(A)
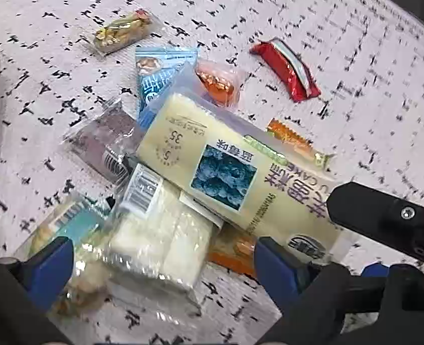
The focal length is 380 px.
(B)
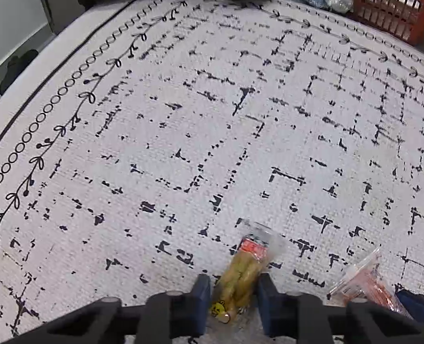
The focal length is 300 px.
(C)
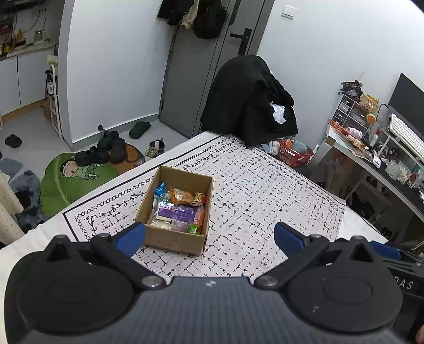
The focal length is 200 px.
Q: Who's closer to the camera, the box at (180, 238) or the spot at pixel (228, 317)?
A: spot at pixel (228, 317)
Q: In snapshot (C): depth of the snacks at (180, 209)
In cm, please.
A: 47.2
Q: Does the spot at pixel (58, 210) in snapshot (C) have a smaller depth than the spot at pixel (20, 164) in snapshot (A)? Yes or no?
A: No
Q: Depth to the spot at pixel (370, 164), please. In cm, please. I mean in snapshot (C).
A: 61.1
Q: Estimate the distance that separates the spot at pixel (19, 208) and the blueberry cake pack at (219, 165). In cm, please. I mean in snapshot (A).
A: 11.7
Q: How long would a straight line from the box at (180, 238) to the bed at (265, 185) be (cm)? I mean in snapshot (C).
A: 41.3
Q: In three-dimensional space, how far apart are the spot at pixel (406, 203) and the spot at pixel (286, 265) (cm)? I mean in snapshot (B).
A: 10.0
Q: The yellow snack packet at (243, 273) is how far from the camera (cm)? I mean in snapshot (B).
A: 13.8
